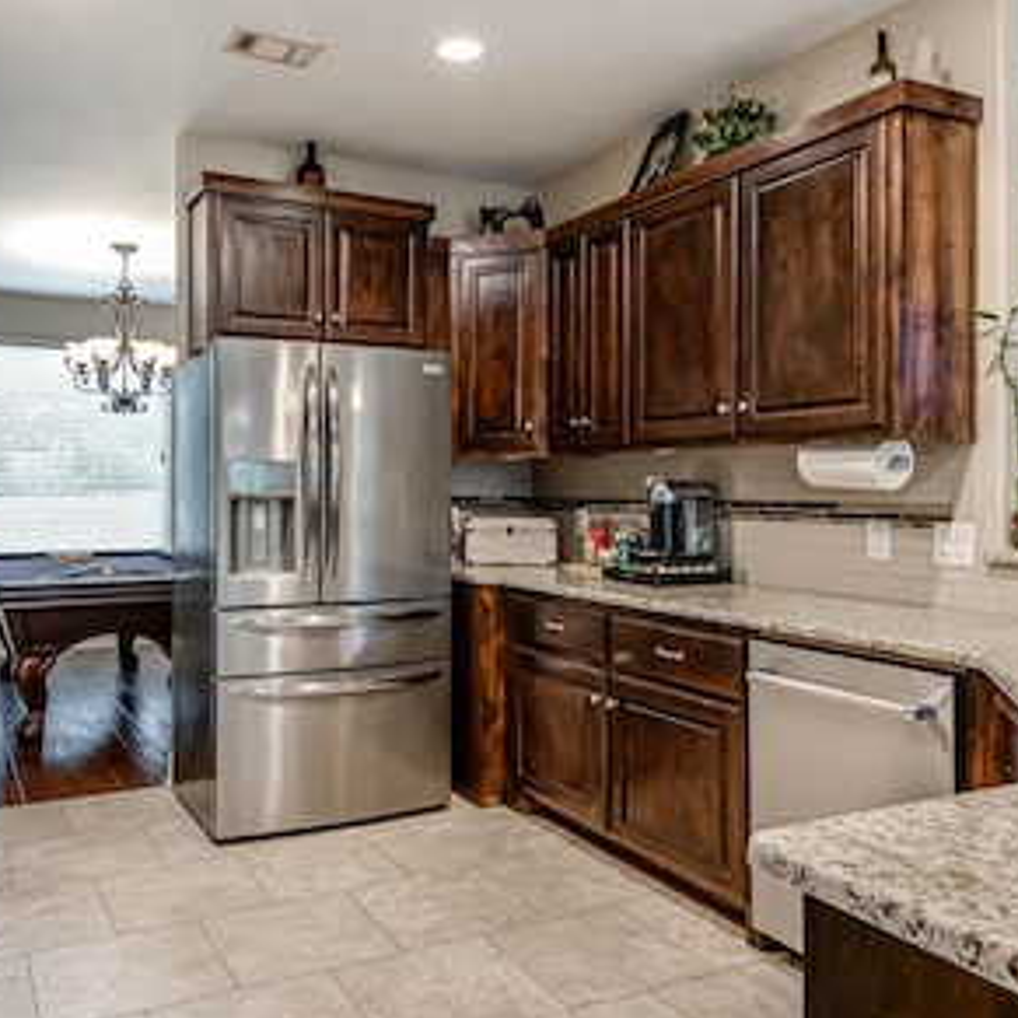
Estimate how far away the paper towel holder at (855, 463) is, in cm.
299.6
